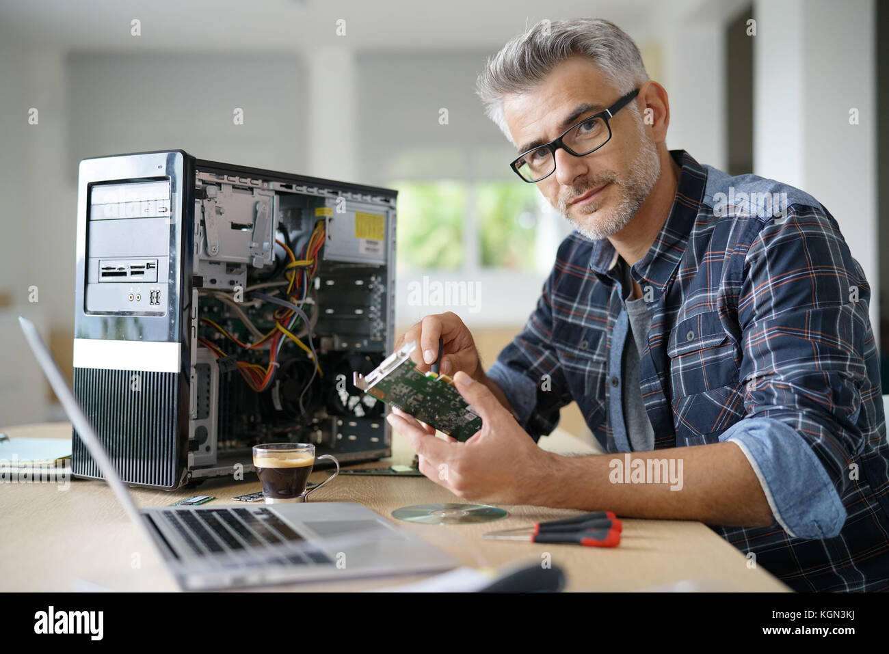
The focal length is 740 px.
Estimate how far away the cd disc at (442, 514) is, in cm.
98.6
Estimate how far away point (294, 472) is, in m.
1.03
